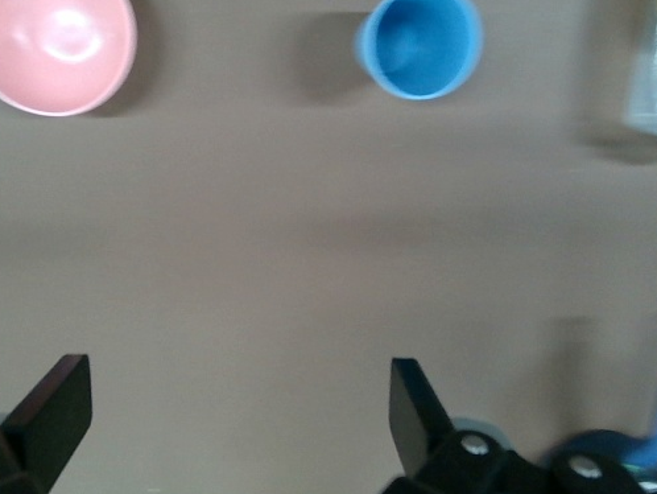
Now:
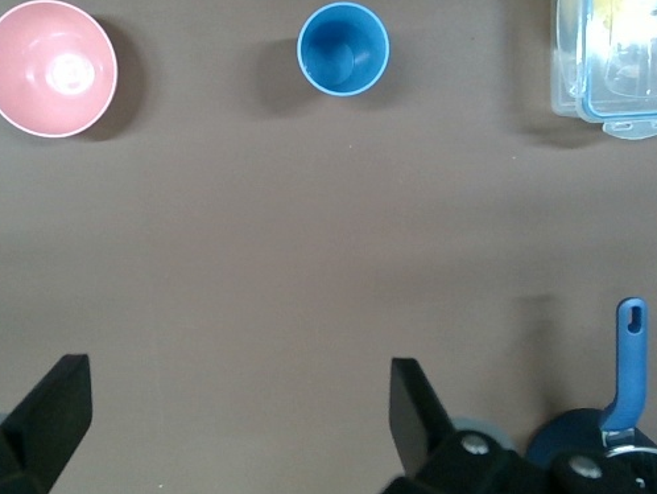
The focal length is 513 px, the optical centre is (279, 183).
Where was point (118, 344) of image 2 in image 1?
[113, 346]
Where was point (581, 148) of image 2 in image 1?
[647, 165]
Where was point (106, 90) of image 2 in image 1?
[115, 62]
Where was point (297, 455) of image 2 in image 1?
[302, 464]
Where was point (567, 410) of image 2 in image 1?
[587, 429]
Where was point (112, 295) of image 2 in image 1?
[110, 294]
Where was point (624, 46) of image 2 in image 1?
out of view
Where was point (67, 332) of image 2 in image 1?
[56, 331]
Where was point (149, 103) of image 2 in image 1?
[165, 77]
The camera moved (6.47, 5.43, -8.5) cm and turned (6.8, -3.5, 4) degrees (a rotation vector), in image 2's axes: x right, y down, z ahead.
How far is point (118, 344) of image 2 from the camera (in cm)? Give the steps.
Match in image 1: (113, 346)
Lens distortion: small
Corrected for the turn = (113, 346) rotated by (-6.8, 3.5, -4) degrees = (154, 423)
Disparity in y = 423 - 344 = 79 px
Pixels from centre = 423 - 183 = 240 px
Depth = (focal length * move down - pixels from centre * move ahead) / disparity = (513 * 5.43 - 240 * (-8.5)) / 79 = (2785.59 - (-2040)) / 79 = 4825.59 / 79 = 61.1 cm
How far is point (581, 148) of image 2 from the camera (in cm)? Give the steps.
Match in image 1: (647, 165)
Lens distortion: small
Corrected for the turn = (647, 165) rotated by (-6.8, 3.5, -4) degrees = (697, 199)
Disparity in x = 697 - 581 = 116 px
Pixels from centre = 697 - 279 = 418 px
Depth = (focal length * move right - pixels from centre * move ahead) / disparity = (513 * 6.47 - 418 * (-8.5)) / 116 = (3319.11 - (-3553)) / 116 = 6872.11 / 116 = 59.2 cm
